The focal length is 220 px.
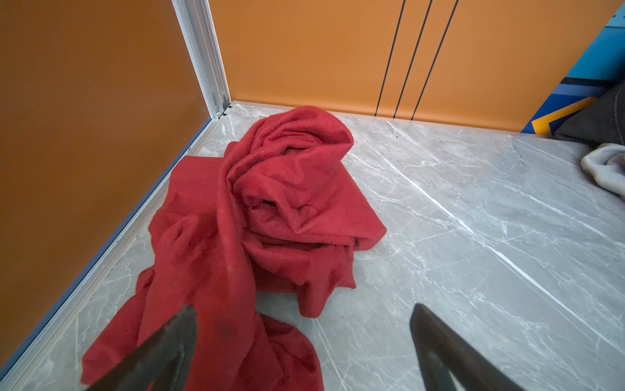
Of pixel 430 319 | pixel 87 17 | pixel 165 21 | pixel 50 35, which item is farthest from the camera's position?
pixel 165 21

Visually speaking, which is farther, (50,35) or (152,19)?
(152,19)

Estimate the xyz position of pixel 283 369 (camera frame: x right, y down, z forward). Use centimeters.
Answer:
(-1.6, 12.2, 16.1)

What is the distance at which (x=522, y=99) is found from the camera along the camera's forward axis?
1.274 ft

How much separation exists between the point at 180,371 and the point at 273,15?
0.449 meters

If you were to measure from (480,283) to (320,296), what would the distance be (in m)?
0.174

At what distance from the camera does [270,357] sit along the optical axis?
15.5 centimetres

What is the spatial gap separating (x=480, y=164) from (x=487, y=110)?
0.146m

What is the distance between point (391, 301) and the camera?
0.706ft

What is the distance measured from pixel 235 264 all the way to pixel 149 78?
0.331 meters

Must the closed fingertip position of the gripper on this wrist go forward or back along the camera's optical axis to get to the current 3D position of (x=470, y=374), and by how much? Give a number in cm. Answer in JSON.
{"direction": "back", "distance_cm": 3.1}

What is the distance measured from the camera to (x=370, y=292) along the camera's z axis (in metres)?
0.220

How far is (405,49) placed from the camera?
36.9cm

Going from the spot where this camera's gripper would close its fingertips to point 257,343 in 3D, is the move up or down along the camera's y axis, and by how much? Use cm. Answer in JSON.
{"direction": "down", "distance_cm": 5.0}

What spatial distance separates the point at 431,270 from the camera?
9.22 inches

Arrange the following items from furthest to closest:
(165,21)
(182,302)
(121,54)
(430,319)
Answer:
(165,21)
(121,54)
(182,302)
(430,319)

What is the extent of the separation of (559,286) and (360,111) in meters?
0.372

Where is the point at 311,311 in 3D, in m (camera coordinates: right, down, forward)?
(0.005, 0.095, 0.185)

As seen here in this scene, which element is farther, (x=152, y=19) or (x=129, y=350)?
(x=152, y=19)

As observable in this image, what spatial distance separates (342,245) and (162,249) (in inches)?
6.21

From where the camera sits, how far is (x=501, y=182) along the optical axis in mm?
314

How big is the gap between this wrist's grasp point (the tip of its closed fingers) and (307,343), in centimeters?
10.9

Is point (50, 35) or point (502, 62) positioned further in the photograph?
point (502, 62)

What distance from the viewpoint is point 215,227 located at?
200mm

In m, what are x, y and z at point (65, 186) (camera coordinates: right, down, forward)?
(-0.269, -0.005, 0.244)

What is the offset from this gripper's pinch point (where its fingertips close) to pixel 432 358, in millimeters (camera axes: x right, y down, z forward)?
(48, 7, -13)

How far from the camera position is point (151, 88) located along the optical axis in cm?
33.1
